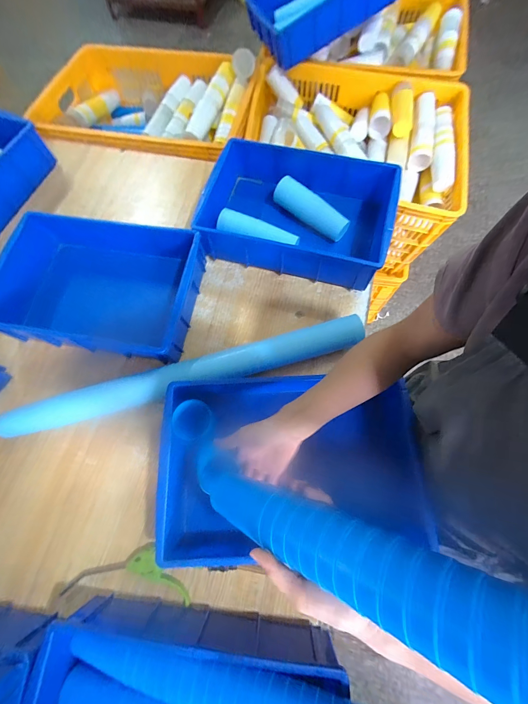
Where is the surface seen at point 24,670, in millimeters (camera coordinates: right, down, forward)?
(-312, 415, 370)

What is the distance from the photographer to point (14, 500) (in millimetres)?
535

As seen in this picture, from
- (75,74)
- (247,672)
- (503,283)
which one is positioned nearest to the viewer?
(503,283)

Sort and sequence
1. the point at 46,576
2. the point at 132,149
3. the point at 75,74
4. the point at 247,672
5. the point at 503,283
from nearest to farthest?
the point at 503,283 → the point at 247,672 → the point at 46,576 → the point at 132,149 → the point at 75,74

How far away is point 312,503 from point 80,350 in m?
0.574

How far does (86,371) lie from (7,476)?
241 millimetres

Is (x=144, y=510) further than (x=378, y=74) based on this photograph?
No

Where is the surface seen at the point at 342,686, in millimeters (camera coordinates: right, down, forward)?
(95, 409, 347)

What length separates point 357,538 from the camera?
0.784 feet

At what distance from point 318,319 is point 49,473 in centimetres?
62.1

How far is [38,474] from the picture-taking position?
0.549 metres

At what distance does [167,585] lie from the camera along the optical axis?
18.53 inches

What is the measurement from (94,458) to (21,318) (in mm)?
318

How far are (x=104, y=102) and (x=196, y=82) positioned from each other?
12.83 inches

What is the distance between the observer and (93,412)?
0.537m

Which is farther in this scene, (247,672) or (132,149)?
(132,149)

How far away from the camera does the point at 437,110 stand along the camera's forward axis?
2.797 ft

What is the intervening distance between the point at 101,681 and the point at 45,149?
1083mm

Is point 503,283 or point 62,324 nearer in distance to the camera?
point 503,283

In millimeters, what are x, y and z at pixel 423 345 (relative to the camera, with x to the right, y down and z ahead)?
(199, -9, 355)

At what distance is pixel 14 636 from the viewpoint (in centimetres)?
40.7

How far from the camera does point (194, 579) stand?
482 mm

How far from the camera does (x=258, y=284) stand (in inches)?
26.02
